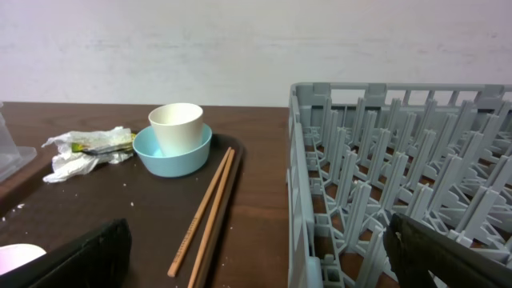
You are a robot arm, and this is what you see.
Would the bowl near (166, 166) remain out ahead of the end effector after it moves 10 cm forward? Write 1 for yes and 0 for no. 1
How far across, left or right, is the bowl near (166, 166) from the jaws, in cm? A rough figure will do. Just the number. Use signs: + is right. -13
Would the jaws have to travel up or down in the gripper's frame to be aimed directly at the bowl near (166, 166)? down
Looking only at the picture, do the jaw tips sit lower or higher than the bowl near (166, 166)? lower
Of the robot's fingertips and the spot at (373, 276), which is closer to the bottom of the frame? the spot at (373, 276)
